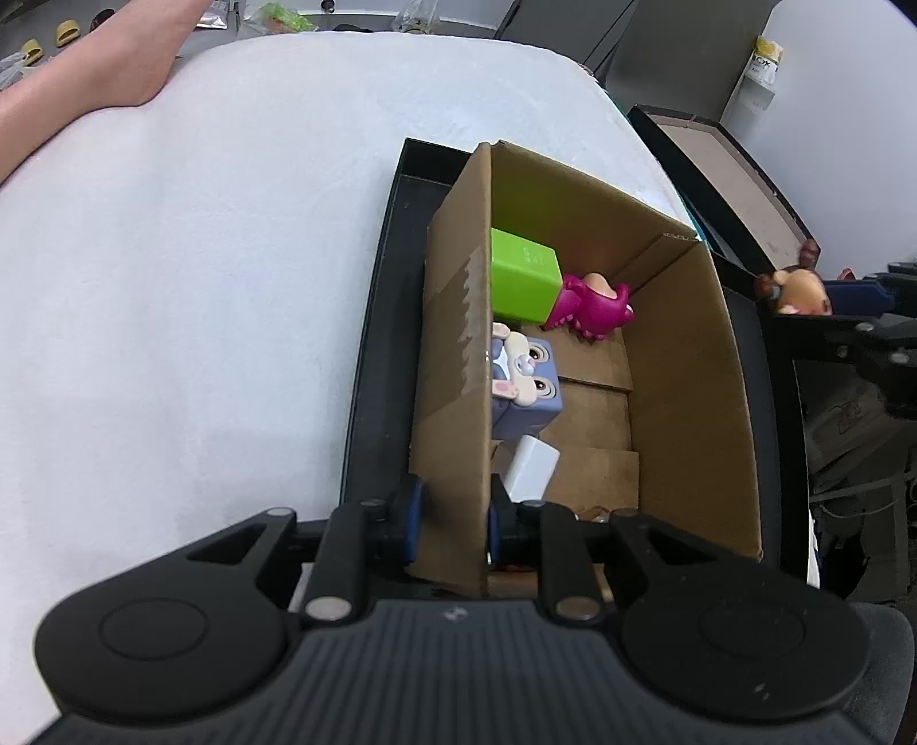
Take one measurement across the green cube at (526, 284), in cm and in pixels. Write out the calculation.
Physical size ~ 4.8 cm
Edges: (526, 239), (526, 322)
Size in pixels = 322 - 239 = 83 px
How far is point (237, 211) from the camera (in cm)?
24.5
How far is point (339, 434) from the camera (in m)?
0.23
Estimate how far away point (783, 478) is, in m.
0.34
